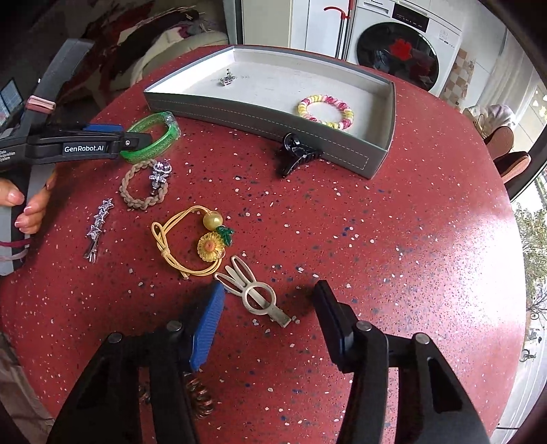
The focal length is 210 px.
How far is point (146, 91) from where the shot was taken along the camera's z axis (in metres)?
0.19

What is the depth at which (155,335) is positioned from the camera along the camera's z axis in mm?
65

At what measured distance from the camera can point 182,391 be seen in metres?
0.04

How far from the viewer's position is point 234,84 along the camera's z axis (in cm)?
23.7

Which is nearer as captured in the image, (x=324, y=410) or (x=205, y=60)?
(x=324, y=410)

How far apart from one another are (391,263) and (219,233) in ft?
0.40

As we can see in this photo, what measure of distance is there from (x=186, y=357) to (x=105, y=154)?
155 mm

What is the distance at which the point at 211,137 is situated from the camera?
18.8cm

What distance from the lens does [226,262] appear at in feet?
0.44

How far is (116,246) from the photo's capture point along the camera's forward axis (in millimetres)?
138

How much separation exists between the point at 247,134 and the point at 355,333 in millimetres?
189

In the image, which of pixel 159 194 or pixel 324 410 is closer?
pixel 324 410

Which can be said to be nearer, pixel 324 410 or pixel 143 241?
pixel 324 410

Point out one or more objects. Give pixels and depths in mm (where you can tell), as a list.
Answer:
- red speckled worktop (392, 212): 151 mm
- pink-and-yellow coiled band (325, 111)
- single cream rabbit-eared hair clip (254, 293): 123 mm
- silver charm (160, 172): 158 mm

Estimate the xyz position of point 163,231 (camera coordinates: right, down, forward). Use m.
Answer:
(-0.073, -0.002, 0.135)

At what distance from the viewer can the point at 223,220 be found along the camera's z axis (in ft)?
0.48

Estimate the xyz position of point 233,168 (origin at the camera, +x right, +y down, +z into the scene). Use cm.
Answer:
(-2.9, -5.5, 16.9)

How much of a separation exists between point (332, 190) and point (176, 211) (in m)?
0.12
